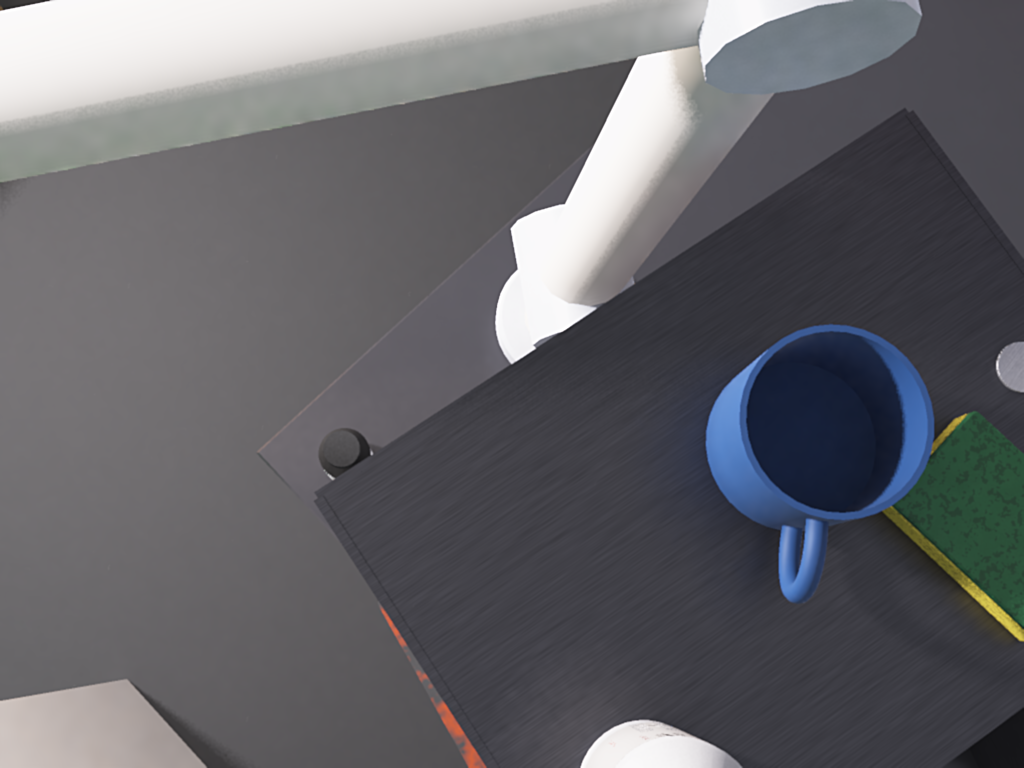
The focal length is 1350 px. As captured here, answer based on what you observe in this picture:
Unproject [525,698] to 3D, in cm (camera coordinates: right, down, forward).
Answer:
(0.6, 15.1, 64.7)

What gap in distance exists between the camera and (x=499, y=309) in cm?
121.1

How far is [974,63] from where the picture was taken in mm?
1310

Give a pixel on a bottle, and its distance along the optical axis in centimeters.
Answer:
(342,451), 111.2 centimeters

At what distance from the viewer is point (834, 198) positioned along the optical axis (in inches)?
27.51

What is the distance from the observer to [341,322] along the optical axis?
6.146 ft

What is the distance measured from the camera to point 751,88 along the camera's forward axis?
583 mm

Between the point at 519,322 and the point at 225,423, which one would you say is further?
the point at 225,423

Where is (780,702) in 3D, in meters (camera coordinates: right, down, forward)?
(0.130, 0.154, 0.652)

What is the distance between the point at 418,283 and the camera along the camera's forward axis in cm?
188.8

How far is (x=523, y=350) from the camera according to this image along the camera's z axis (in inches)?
47.36

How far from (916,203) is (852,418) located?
12.1 cm

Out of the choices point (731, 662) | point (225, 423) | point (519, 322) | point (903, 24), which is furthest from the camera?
point (225, 423)

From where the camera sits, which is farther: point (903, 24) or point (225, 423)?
point (225, 423)

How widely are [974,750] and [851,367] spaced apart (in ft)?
2.18

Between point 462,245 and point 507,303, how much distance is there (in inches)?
27.76

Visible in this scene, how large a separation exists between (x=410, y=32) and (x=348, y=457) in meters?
0.62

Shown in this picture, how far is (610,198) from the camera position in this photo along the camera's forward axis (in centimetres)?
81.0
